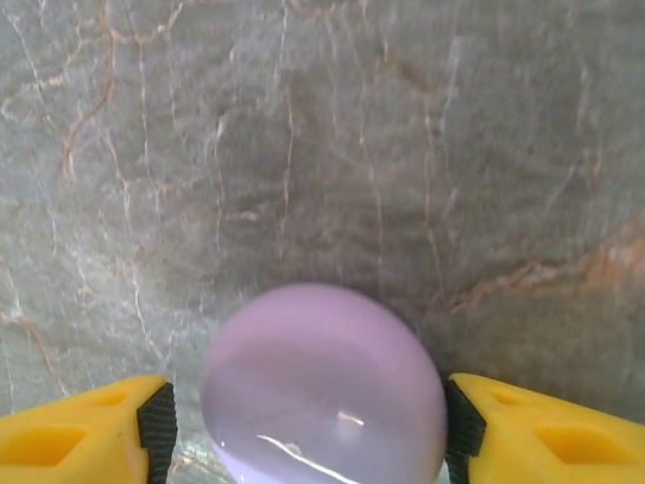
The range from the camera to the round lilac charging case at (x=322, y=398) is 3 in.
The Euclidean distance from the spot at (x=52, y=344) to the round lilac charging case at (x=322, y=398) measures 4 in.
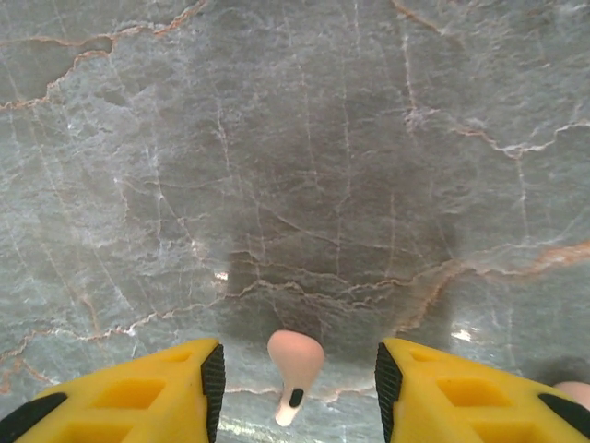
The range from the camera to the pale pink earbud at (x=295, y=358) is 4 in.
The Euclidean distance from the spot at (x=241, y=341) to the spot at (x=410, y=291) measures 2 in.
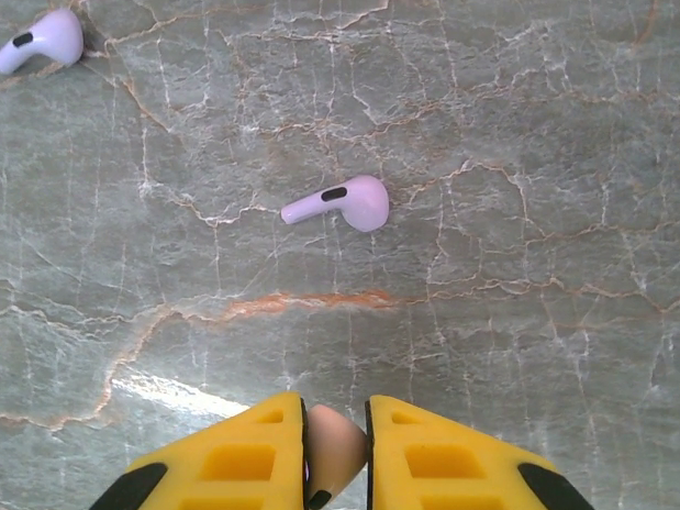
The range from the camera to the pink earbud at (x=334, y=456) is 3 in.
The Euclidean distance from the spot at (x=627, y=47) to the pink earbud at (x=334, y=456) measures 6 in.
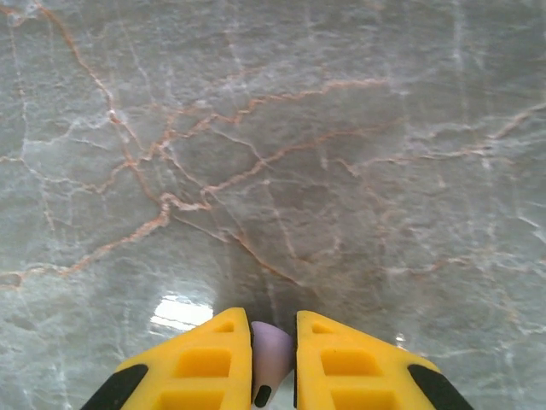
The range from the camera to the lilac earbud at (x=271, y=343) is 4 in.
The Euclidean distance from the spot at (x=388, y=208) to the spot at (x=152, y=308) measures 3 in.
